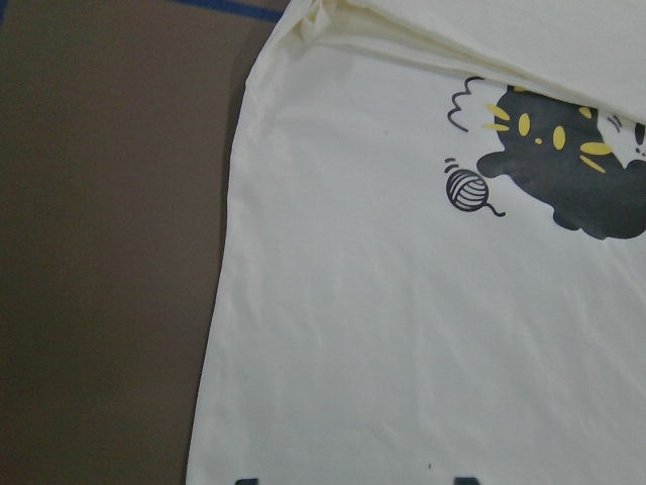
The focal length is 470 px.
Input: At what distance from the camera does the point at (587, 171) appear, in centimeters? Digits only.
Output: 35.5
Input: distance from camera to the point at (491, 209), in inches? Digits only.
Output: 12.7
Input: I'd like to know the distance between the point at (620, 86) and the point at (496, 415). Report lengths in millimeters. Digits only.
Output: 288
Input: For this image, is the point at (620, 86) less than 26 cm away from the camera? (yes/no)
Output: no
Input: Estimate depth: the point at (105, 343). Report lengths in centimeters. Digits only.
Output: 24.3
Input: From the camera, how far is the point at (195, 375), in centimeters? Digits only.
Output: 25.1
